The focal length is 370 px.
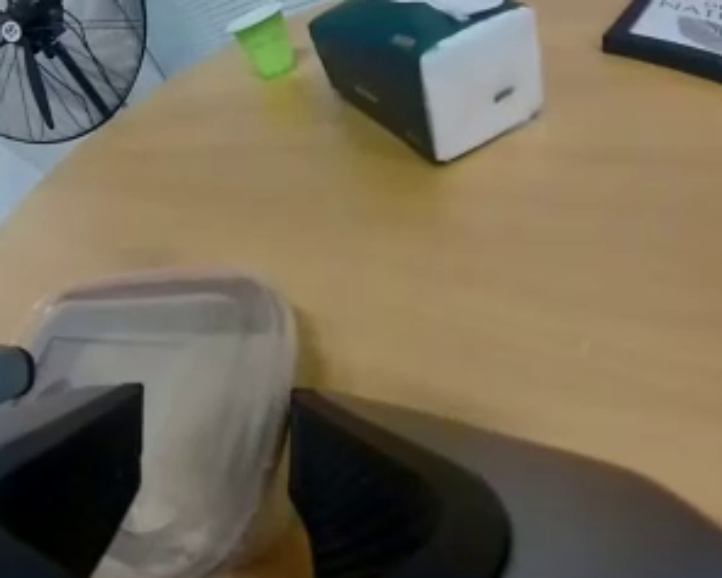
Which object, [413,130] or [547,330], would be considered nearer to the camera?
[547,330]

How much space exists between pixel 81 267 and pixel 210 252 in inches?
5.50

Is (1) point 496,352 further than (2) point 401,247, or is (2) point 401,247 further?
(2) point 401,247

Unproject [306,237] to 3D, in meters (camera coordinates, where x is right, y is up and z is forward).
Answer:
(-0.031, 0.030, 0.219)

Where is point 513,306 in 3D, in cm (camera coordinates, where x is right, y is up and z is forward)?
(6.5, -0.8, 16.8)

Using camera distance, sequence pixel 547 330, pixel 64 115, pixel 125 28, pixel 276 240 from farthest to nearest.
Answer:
pixel 64 115 → pixel 125 28 → pixel 276 240 → pixel 547 330

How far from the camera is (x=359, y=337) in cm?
17.5

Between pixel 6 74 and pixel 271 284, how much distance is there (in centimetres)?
115.5

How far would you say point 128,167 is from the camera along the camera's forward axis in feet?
1.159

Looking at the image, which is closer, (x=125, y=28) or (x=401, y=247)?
(x=401, y=247)

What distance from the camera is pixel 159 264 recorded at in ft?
0.774

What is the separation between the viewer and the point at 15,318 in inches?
9.22

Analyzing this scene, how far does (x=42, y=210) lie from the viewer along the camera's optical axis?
1.175ft

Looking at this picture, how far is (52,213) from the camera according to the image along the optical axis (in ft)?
1.124

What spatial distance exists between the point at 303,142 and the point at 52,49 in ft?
3.363

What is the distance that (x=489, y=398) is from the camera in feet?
0.487

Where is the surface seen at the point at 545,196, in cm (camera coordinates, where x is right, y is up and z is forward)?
(9.8, 4.4, 19.5)

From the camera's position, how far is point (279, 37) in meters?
0.349

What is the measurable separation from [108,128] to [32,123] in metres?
0.625

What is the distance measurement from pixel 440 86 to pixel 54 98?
1.170 metres

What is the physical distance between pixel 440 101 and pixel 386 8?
0.073 m

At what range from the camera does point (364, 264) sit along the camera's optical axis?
19.8cm

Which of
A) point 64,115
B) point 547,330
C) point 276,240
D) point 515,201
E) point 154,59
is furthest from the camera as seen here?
point 154,59
